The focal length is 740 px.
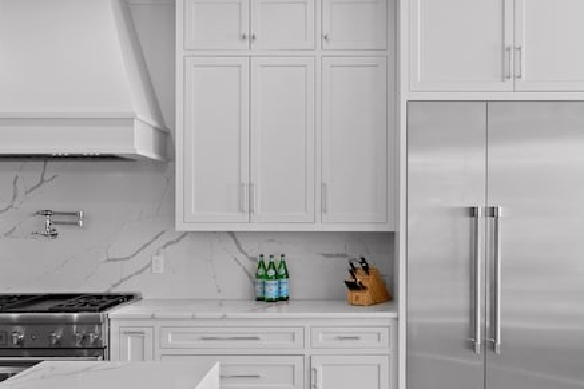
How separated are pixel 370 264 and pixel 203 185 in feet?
3.47

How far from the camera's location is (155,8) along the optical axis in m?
4.31

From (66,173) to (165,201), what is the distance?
1.91 ft

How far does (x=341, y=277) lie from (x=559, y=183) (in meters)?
1.35

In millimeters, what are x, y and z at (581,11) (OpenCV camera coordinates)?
(1440, -910, 3626)

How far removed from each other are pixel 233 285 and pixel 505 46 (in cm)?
200

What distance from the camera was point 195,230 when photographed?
4012 millimetres

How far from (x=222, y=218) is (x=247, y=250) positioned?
15.7 inches

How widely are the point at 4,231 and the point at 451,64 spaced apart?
8.76ft

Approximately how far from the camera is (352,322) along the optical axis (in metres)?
3.70

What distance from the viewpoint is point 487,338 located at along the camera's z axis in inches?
142

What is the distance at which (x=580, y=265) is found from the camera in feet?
11.8

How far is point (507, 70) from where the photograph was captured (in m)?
3.63

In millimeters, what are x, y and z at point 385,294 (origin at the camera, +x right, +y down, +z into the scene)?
(517, 554, 4064)

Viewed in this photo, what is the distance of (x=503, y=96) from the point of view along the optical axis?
11.9 ft

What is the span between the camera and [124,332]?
3760 millimetres

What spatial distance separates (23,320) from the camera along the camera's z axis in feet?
11.9

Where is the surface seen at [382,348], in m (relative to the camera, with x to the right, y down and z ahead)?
(0.46, 0.77, 3.68)
